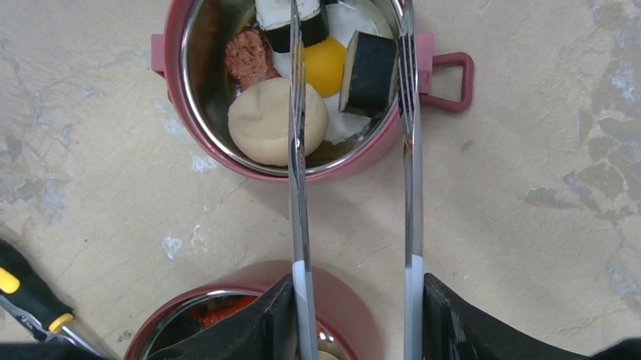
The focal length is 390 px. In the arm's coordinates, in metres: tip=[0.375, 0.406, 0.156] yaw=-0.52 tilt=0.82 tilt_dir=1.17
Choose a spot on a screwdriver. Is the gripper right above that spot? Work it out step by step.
Screwdriver: pixel (8, 278)
Where the gripper would land: (384, 257)
Offset right in the picture: about -0.288 m
Offset up in the picture: about -0.020 m
Picture right, in the arm's axes = (cos(yaw), sin(yaw)) = (cos(-0.52), sin(-0.52)) = (0.868, -0.497)
Picture up, in the arm's axes = (-sin(yaw), cos(yaw)) = (0.497, 0.868)
Move = offset right * picture right + offset up * picture up = -0.288 * (0.868, -0.497) + (-0.020) * (0.497, 0.868) = (-0.260, 0.126) m
Goal = tip + move = (0.375, 0.406) + (-0.260, 0.126) = (0.115, 0.532) m
Distance to move = sqrt((-0.260)^2 + 0.126^2) = 0.289 m
Lined up (within 0.02 m)? 0.289 >= 0.02, so no
